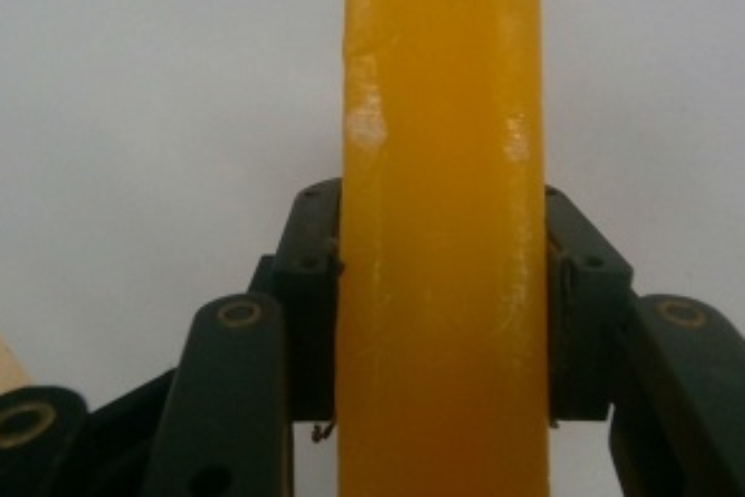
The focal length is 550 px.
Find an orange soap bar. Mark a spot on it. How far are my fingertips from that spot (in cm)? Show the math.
Where the fingertips would meet: pixel (422, 224), depth ~ 11.2 cm
Orange soap bar: pixel (442, 356), depth ~ 7.7 cm
Ahead = object depth - fingertip depth = 7.7 - 11.2 = -3.5 cm
Right of the fingertips ~ 0.0 cm
Down from the fingertips ~ 1.6 cm
Straight-line distance = sqrt(ahead**2 + right**2 + down**2) = sqrt((-3.5)**2 + 0.0**2 + 1.6**2) = 3.8 cm
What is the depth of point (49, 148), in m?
0.209
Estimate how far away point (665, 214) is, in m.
0.184
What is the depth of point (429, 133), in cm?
7.9
